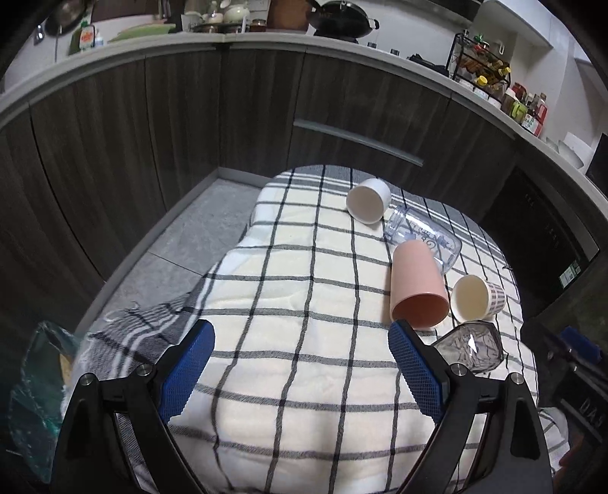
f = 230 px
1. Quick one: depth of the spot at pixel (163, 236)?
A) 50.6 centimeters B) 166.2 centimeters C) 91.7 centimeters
C
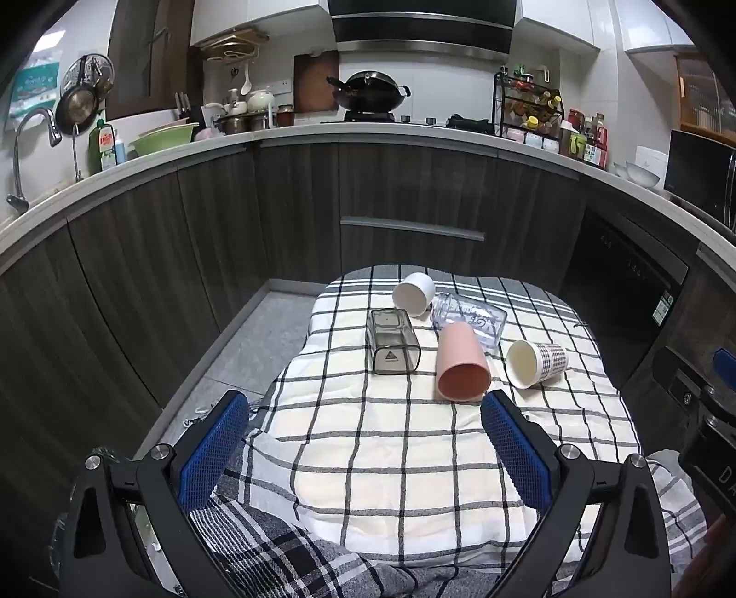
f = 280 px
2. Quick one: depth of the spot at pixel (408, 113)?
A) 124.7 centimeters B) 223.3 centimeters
A
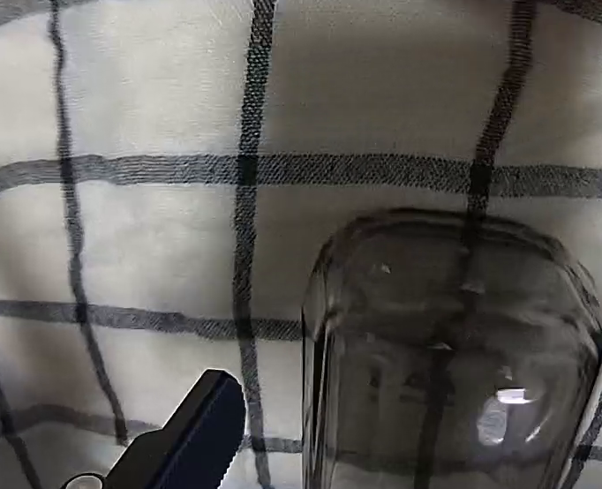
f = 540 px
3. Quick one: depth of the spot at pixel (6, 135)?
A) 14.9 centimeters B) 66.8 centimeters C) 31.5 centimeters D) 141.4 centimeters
A
